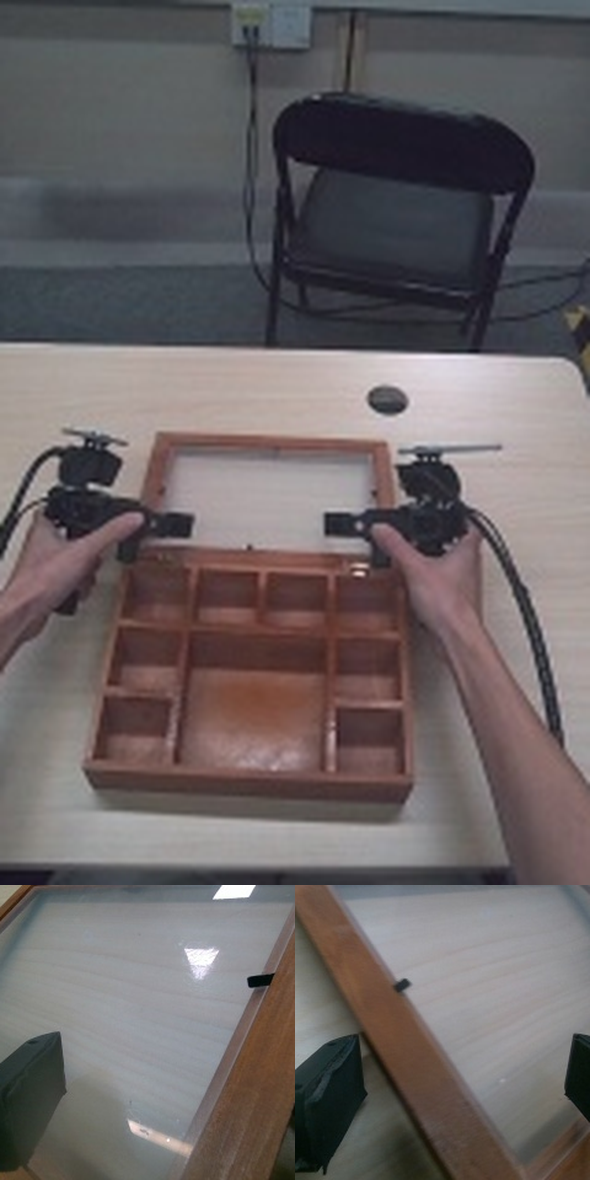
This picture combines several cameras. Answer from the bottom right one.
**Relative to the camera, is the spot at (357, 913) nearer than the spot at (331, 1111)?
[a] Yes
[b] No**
b

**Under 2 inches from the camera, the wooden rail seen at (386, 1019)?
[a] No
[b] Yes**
a

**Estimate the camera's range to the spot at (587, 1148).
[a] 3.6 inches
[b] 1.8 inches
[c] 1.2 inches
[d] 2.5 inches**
a

